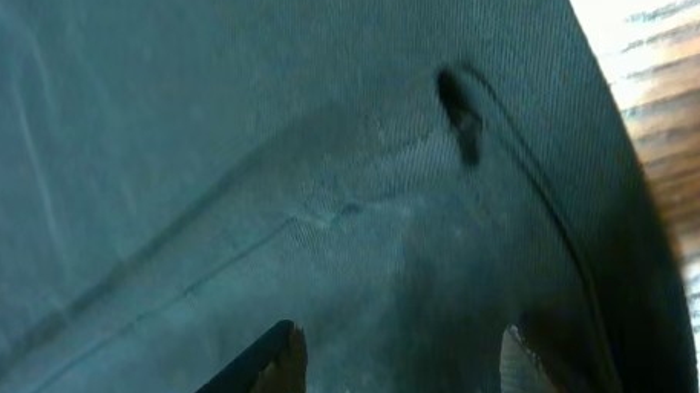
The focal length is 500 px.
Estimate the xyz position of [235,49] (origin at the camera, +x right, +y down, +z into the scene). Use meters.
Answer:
(-0.033, -0.043, 0.148)

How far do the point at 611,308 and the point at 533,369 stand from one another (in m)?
0.051

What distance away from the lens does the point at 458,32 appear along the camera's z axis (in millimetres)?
112

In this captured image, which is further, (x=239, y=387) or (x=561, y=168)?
(x=561, y=168)

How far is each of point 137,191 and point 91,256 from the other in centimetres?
4.7

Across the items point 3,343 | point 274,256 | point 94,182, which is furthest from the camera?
point 3,343

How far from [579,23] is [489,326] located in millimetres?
78

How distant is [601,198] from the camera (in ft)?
0.349

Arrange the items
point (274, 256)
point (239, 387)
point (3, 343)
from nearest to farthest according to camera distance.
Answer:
point (239, 387) → point (274, 256) → point (3, 343)

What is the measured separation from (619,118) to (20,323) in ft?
0.930

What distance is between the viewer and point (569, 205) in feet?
0.363

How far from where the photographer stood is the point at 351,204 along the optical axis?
13.6 cm

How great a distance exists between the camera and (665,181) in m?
0.099

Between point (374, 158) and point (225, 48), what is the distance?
0.059 meters

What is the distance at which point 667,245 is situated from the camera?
0.102 meters

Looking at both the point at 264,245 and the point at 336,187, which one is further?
the point at 264,245

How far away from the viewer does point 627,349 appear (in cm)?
11.3

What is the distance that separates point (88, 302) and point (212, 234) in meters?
0.089

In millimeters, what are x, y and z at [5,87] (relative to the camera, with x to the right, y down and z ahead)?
(-139, -44, 213)

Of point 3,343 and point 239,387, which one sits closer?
point 239,387

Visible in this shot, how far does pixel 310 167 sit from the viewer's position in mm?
142

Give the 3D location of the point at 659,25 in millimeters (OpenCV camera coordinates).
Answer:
(62, -34, 91)

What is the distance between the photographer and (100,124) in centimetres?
18.9
